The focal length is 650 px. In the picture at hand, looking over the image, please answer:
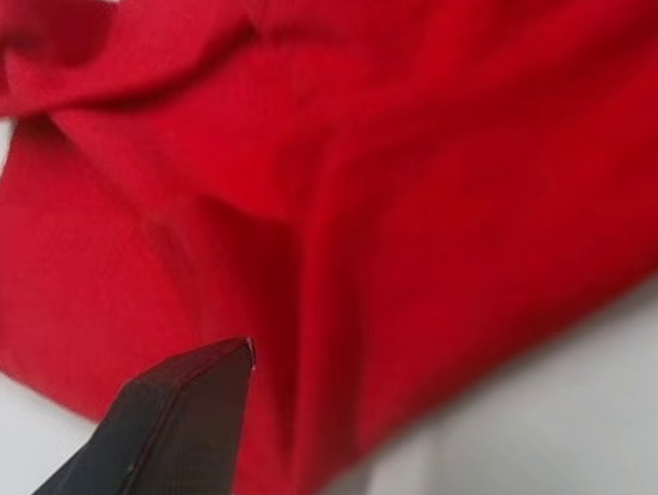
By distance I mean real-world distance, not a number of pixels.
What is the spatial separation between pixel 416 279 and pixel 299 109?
59 mm

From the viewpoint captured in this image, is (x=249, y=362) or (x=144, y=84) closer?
(x=249, y=362)

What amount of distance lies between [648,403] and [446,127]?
6.0 cm

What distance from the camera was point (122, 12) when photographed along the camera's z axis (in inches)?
9.51

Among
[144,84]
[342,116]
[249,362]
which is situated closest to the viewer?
[249,362]

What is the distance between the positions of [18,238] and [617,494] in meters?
0.194

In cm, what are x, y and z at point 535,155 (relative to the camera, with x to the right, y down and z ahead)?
(3.5, -1.5, 10.8)

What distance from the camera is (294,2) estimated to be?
0.526ft

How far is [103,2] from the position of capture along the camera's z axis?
248mm

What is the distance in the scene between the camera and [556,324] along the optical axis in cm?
10.4

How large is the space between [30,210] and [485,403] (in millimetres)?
172

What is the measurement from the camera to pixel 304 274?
0.409 ft

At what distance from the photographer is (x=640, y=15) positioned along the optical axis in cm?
10.9

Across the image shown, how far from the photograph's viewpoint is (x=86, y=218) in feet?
0.659

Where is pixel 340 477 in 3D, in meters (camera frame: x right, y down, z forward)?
(0.002, 0.043, 0.119)

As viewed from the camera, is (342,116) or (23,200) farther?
(23,200)

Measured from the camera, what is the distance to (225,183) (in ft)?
0.523

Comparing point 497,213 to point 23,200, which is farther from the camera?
point 23,200

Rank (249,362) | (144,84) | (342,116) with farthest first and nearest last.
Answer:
(144,84) > (342,116) > (249,362)

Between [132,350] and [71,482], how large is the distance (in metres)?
0.106

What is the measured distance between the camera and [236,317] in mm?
126

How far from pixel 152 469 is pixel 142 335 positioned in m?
0.103

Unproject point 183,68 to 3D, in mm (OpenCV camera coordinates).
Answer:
(-40, -50, 193)
